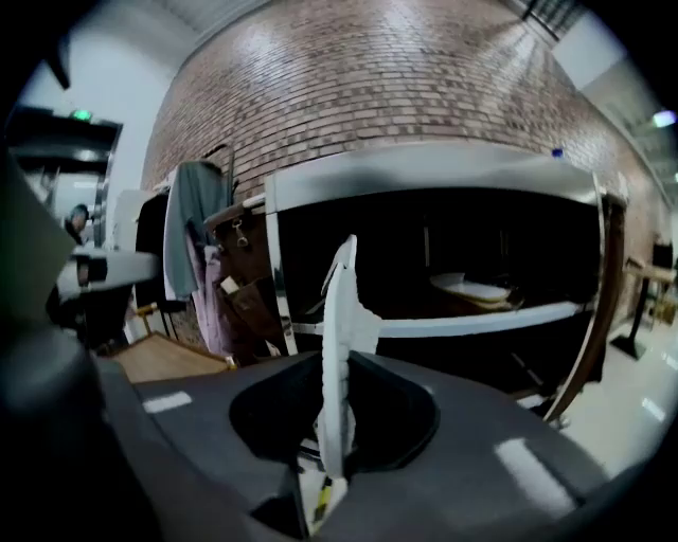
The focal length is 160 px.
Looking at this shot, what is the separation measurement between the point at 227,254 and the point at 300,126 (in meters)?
0.784

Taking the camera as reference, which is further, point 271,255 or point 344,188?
point 271,255

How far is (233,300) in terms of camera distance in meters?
0.312

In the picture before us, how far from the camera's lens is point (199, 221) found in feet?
1.612

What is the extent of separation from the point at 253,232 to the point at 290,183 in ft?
0.493

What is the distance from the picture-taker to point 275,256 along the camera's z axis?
0.285 metres

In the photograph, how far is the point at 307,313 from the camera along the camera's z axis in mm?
347

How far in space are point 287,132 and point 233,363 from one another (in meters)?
1.041

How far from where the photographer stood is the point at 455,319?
0.251 metres

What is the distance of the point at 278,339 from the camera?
34.0cm

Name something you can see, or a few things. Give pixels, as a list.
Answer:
- slipper [339, 349]

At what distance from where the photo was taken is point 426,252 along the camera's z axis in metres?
0.583

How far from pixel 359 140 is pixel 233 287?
2.575 feet

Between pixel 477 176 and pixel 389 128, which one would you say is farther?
pixel 389 128

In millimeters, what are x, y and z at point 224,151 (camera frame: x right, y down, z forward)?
(-780, -796, 782)

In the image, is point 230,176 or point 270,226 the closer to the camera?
point 270,226

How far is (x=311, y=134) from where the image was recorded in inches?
26.01

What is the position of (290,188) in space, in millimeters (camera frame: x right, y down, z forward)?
(-87, -144, 257)
